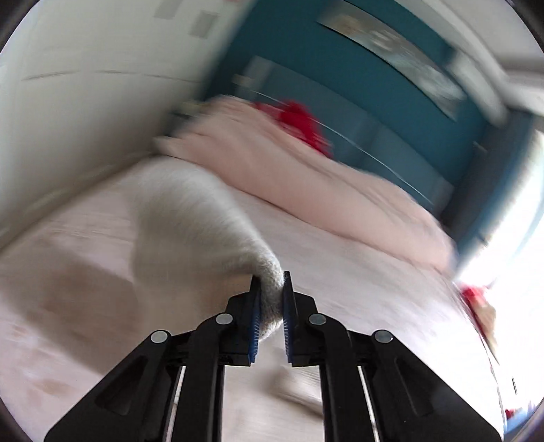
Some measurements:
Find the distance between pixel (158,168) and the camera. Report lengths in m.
0.569
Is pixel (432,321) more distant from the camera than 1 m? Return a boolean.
False
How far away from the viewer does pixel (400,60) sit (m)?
1.199
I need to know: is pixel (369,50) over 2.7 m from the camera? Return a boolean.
False
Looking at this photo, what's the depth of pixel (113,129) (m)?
0.866
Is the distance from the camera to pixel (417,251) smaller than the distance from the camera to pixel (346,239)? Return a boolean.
False
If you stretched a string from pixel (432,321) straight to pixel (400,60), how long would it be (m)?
1.939
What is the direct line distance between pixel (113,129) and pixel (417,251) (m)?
1.824
